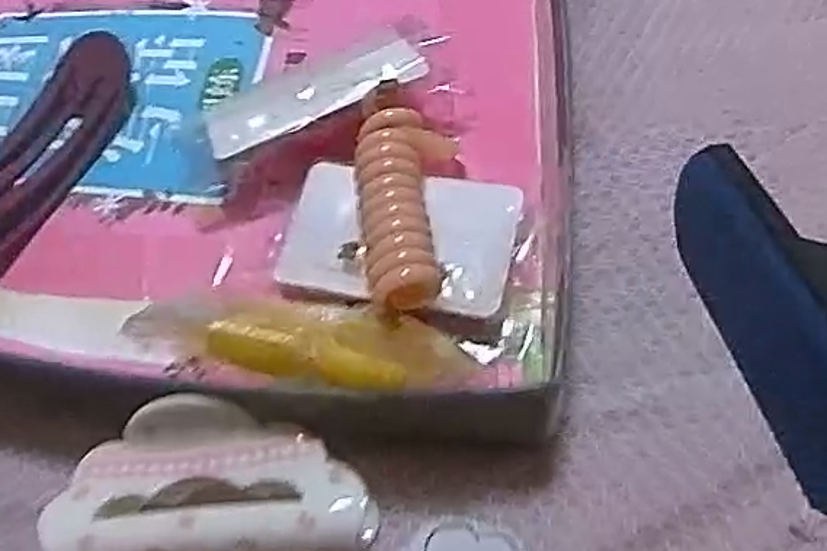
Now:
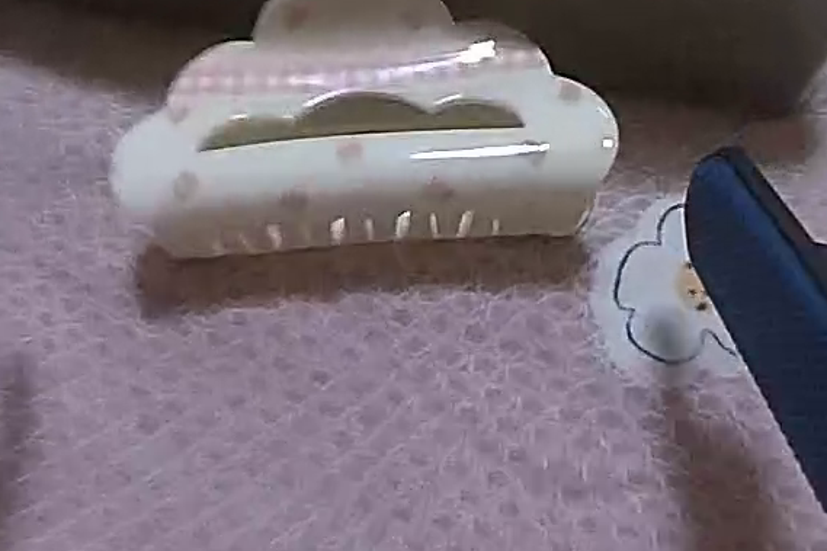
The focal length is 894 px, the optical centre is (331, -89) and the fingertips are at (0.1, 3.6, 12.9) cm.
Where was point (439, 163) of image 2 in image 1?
[245, 527]
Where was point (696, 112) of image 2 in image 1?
[461, 453]
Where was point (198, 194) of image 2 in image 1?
[94, 547]
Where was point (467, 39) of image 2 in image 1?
[268, 436]
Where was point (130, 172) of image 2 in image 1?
[49, 535]
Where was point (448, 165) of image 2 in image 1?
[251, 528]
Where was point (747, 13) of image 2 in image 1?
[471, 409]
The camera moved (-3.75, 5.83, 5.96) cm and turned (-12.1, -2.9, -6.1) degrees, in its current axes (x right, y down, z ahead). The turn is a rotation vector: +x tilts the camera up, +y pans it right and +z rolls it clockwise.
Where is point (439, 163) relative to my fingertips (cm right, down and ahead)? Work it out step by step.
Same point in image 1: (245, 527)
Lens distortion: too large to triangulate
Estimated depth ≈ 12.5 cm
Right of the camera = (x - centre x) · depth / focal length = (439 - 331) · 12.5 / 894 = 1.5 cm
Down from the camera = (y - centre y) · depth / focal length = (163 - (-89)) · 12.5 / 894 = 3.5 cm
From the fingertips = (right, down, depth) - fingertips = (1.5, 3.5, 12.5) - (0.1, 3.6, 12.9) = (1.4, -0.1, -0.4) cm
If I closed now, would that point be between the fingertips? yes
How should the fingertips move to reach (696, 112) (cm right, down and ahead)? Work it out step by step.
Same point in image 1: (461, 453)
Lens distortion: too large to triangulate
Estimated depth ≈ 14.8 cm
Right of the camera ≈ 6.6 cm
Down from the camera ≈ 3.6 cm
From the fingertips = (right, down, depth) - fingertips = (6.6, 3.6, 14.8) - (0.1, 3.6, 12.9) = (6.5, 0.0, 1.9) cm
If I closed now, would that point be between the fingertips? no
